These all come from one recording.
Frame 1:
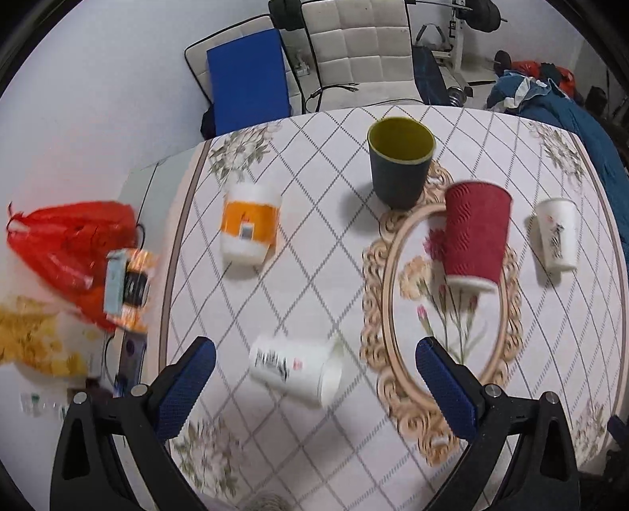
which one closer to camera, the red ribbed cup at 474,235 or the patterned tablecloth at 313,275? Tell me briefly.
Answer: The nearer one is the red ribbed cup.
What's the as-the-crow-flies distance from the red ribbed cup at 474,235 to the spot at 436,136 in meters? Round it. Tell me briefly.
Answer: Roughly 0.21 m.
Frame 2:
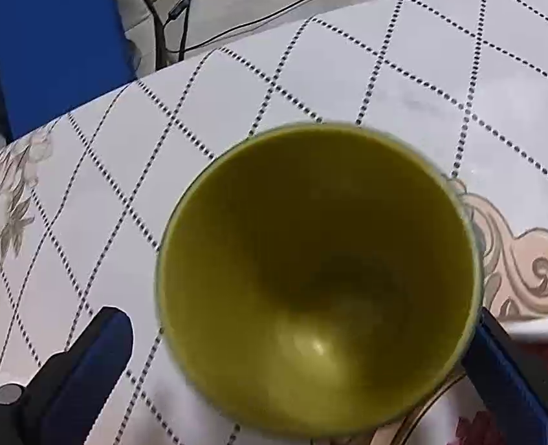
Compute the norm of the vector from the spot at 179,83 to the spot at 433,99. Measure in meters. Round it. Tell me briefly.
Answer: Around 0.16 m.
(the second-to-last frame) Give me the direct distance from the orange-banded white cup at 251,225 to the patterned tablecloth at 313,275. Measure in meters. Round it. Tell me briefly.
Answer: Somewhere around 0.10 m.
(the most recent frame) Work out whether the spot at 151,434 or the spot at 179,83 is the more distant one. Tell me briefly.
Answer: The spot at 179,83.
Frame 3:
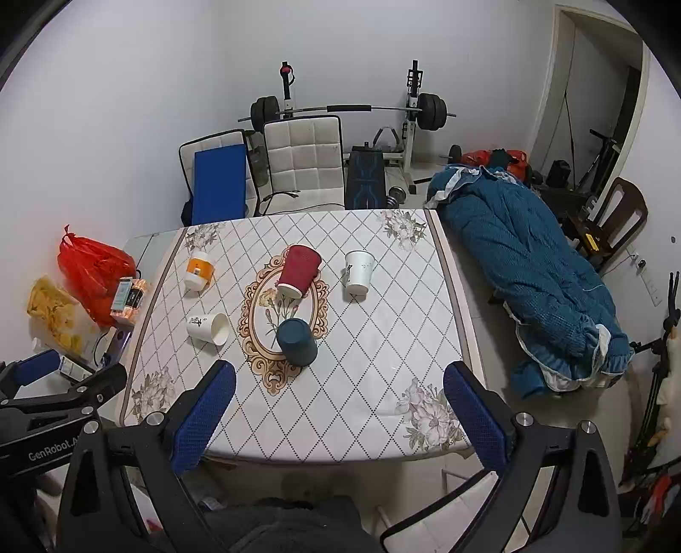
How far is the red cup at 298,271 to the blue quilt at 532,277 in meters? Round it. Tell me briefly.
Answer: Just about 1.06 m.
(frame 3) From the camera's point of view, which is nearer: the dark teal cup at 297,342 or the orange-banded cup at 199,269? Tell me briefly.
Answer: The dark teal cup is the nearer one.
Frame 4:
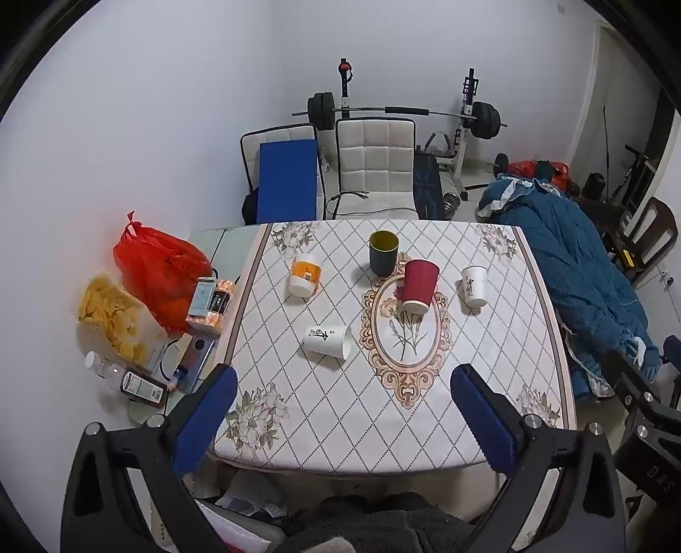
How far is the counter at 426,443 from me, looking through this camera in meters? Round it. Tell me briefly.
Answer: It's roughly 0.43 m from the lens.
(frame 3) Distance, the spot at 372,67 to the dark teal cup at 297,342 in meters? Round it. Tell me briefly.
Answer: Somewhere around 2.19 m.
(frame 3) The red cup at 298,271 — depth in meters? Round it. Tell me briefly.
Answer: The camera is 0.58 m from the red cup at 298,271.
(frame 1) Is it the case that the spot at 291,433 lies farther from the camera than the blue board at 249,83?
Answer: Nope
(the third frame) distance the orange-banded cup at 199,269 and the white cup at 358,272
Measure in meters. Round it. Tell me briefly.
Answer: Roughly 0.40 m.
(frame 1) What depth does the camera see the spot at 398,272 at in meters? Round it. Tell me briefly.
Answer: That's 0.28 m.
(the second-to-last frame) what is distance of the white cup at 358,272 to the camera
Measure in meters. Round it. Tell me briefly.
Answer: Looks like 0.58 m.
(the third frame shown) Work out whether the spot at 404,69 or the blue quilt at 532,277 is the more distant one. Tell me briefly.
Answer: The farther one is the spot at 404,69.
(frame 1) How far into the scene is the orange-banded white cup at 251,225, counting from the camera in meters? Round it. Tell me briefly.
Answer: Somewhere near 0.27 m.
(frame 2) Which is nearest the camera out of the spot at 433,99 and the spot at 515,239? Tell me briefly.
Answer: The spot at 515,239 is closer to the camera.
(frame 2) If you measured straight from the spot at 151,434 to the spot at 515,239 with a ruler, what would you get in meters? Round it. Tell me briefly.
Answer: It comes to 0.20 m.
